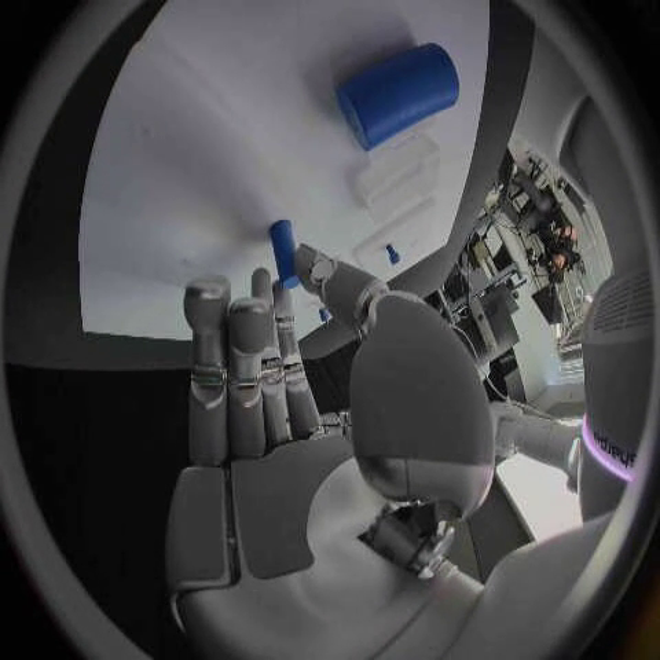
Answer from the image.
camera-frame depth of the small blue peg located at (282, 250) About 4.7 in
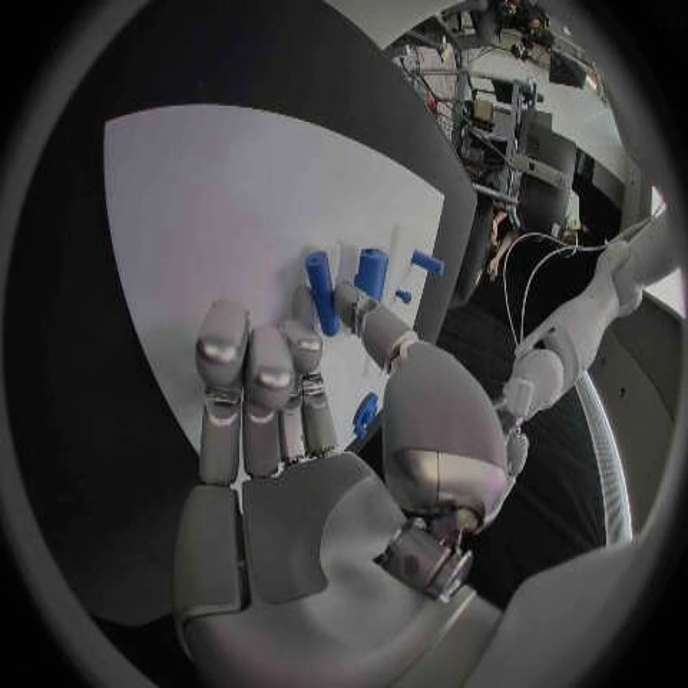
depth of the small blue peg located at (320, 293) About 5.0 in
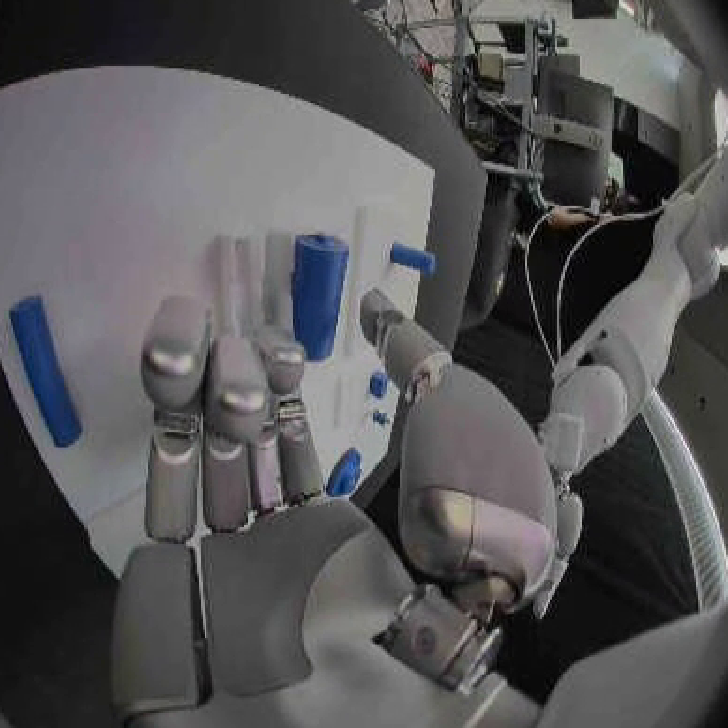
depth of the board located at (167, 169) About 2.8 in
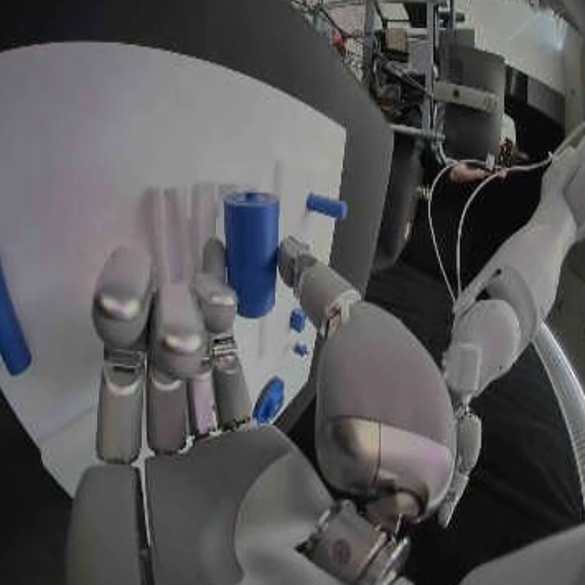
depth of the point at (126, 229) About 3.7 in
